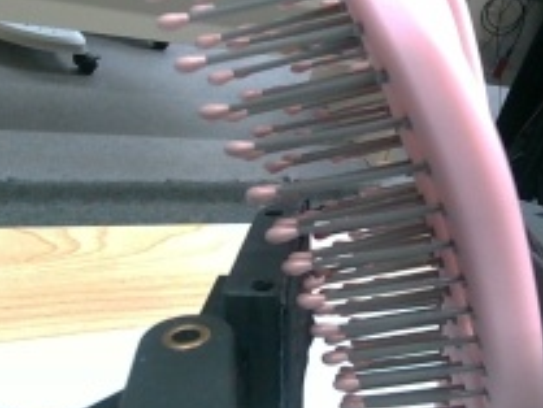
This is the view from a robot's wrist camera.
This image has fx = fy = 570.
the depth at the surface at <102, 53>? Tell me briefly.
About 6.1 ft from the camera.
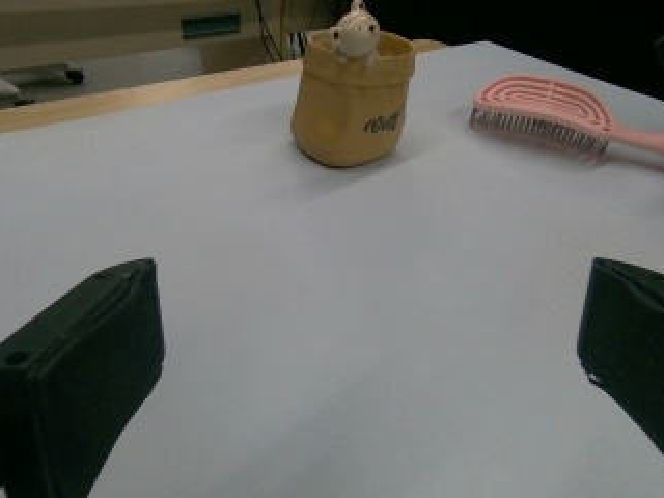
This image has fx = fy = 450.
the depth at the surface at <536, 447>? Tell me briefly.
About 0.6 ft from the camera.
